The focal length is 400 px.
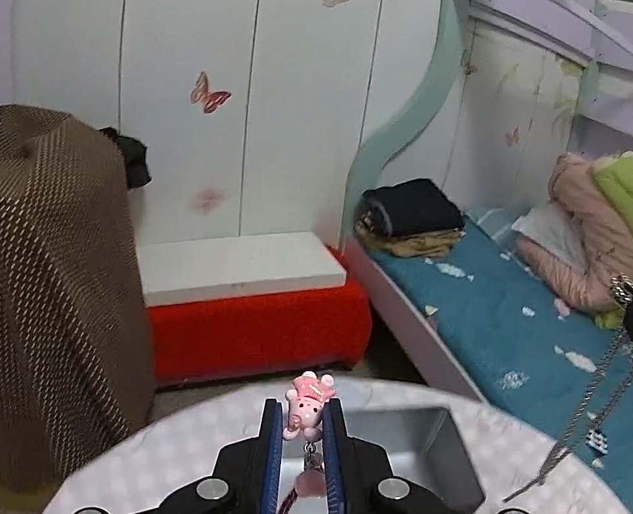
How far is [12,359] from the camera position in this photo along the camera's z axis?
48.0cm

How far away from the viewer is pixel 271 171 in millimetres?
1323

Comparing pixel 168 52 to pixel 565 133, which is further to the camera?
pixel 565 133

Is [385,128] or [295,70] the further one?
[385,128]

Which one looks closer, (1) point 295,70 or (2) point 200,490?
(2) point 200,490

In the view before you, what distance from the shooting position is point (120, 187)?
808 mm

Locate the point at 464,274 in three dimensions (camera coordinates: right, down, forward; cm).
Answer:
(47.2, 4.5, 122.4)

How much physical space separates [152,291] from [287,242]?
50.2 cm

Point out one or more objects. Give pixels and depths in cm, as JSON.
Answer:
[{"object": "pink charm", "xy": [306, 404], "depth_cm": 12.6}, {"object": "grey tray", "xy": [432, 446], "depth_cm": 30.6}]

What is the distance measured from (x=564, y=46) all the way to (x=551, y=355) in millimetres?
1384

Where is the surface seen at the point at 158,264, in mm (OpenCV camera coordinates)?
(-480, 13, 1168)

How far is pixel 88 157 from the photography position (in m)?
0.68

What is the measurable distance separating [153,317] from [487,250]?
3.803 feet

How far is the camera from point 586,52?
138.8 cm

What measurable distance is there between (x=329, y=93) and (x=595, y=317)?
1142 mm

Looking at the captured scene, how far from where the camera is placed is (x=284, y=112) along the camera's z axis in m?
1.24

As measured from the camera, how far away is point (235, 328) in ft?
3.71

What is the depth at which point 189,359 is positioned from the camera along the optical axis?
1.12 meters
